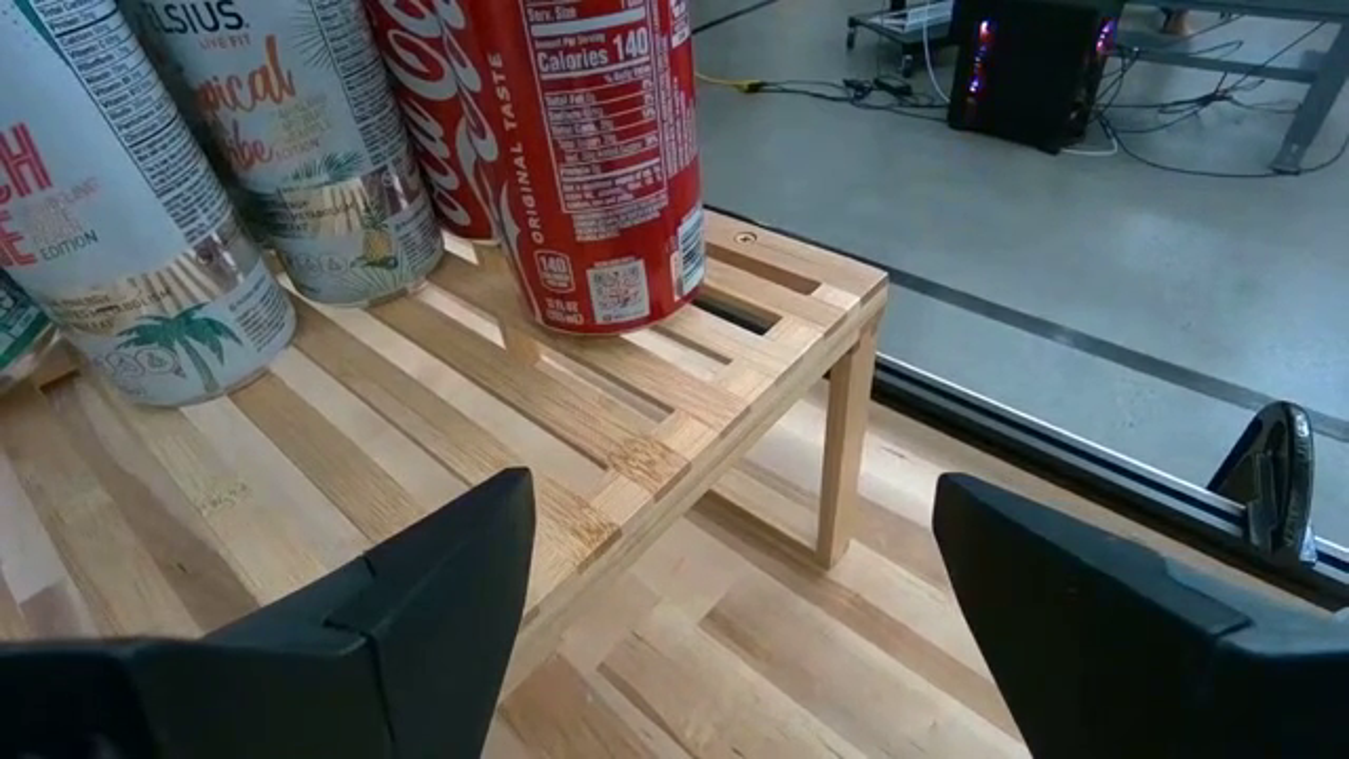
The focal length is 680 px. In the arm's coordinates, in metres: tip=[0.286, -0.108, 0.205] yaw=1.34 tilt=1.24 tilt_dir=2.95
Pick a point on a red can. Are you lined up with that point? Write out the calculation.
Red can: at (591, 146)
Going straight down, the gripper lands at: (765, 663)
Gap right in the image: about -0.034 m
Gap up in the image: about 0.101 m
Image right, in the arm's axes = (cos(yaw), sin(yaw)) = (cos(1.34), sin(1.34)) = (0.229, 0.973)
Image up, in the arm's axes = (-sin(yaw), cos(yaw)) = (-0.973, 0.229)
Move = gap right * image right + gap up * image up = -0.034 * (0.229, 0.973) + 0.101 * (-0.973, 0.229) = (-0.106, -0.010) m
New position = tip + move = (0.286, -0.108) + (-0.106, -0.010) = (0.180, -0.118) m
Distance to move = sqrt((-0.106)^2 + (-0.010)^2) = 0.106 m
Lined up (within 0.02 m)? 0.106 >= 0.02, so no
